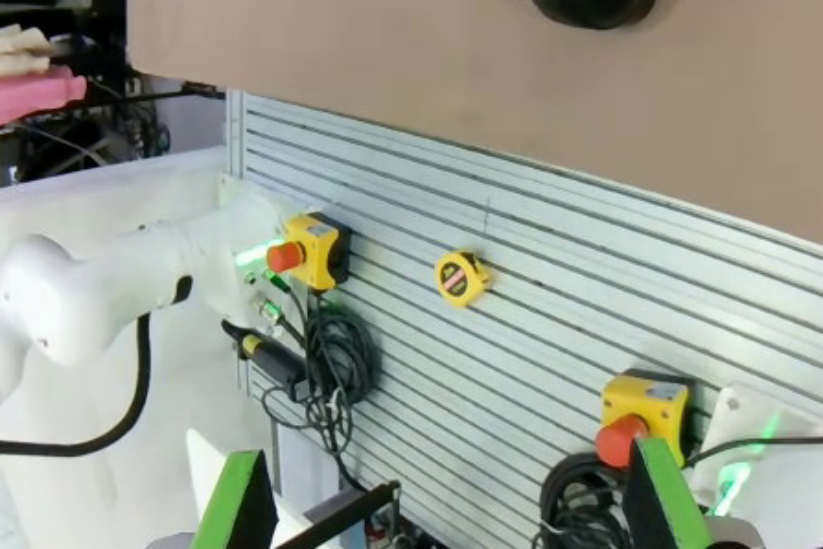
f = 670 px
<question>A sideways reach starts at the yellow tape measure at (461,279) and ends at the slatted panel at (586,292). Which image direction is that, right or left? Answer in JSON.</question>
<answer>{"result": "right"}</answer>
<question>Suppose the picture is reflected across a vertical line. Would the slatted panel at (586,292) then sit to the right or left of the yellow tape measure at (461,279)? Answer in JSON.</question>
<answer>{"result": "left"}</answer>
